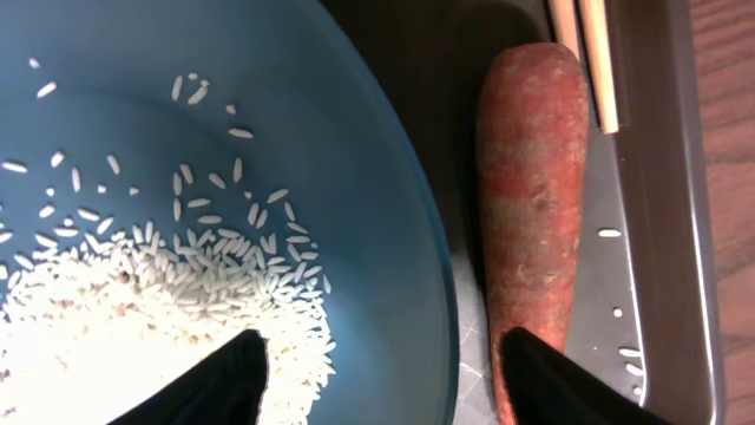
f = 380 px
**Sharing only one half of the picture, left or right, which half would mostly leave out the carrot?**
left

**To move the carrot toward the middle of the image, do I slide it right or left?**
left

